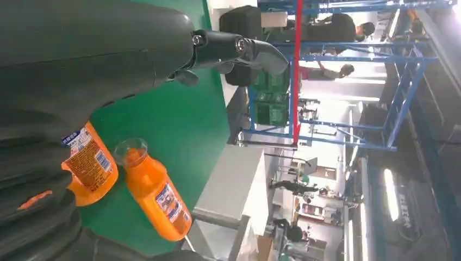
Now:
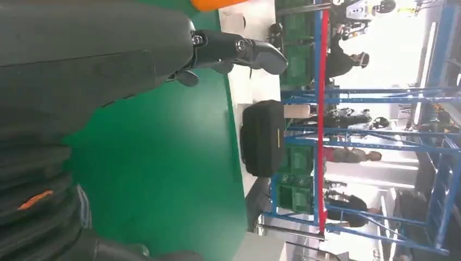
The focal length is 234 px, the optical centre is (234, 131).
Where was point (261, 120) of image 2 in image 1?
[238, 27]
